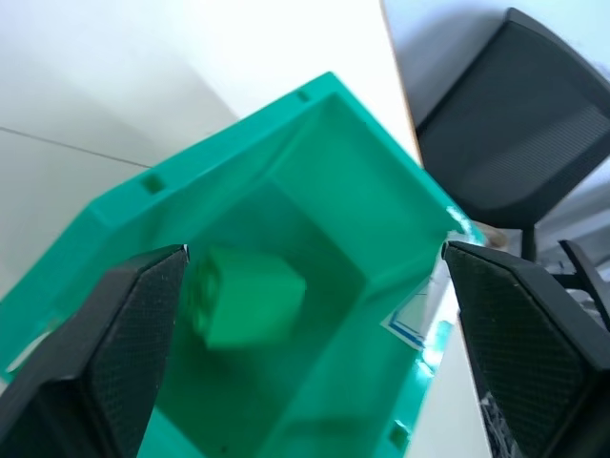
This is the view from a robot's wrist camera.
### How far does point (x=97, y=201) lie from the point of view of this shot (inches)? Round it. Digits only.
5

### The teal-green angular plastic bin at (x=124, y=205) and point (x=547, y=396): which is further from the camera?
teal-green angular plastic bin at (x=124, y=205)

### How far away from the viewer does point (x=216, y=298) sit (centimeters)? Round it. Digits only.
18

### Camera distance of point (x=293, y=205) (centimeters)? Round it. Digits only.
28

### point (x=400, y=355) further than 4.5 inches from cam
yes

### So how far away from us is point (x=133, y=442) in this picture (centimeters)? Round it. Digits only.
7

